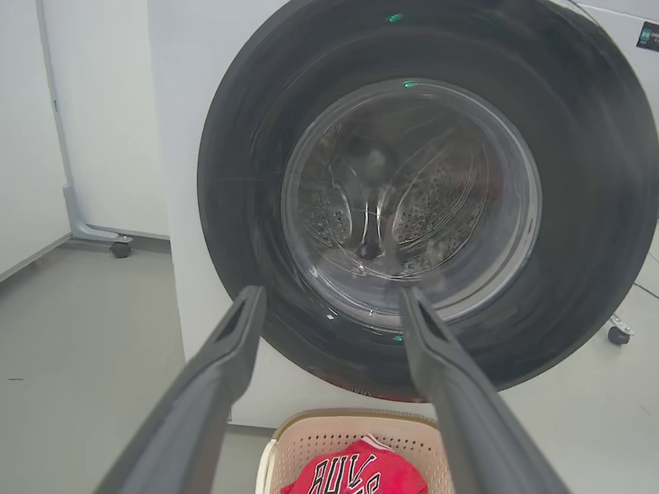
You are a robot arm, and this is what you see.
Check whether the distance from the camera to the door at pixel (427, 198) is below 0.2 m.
No.
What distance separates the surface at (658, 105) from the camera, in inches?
About 13.0 in.
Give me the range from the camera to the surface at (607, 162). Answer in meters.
Looks like 0.290 m.
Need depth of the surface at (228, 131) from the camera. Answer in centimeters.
Close to 35.3 cm.
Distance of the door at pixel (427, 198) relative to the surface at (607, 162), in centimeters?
Straight line: 19.2 cm.
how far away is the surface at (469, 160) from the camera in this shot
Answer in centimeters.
I'd estimate 39.6 cm.
